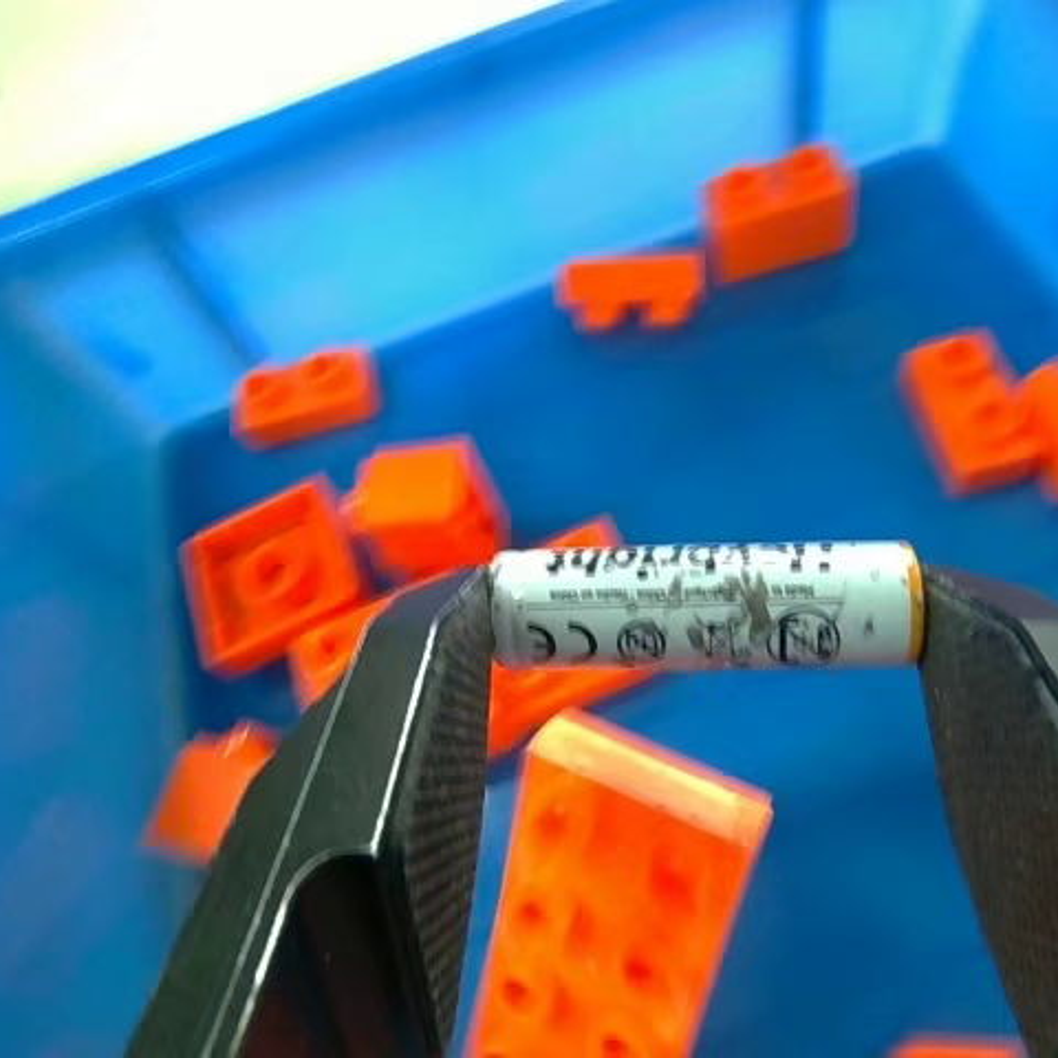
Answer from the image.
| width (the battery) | 1.4 cm |
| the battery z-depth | 9.5 cm |
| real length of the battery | 4.8 cm |
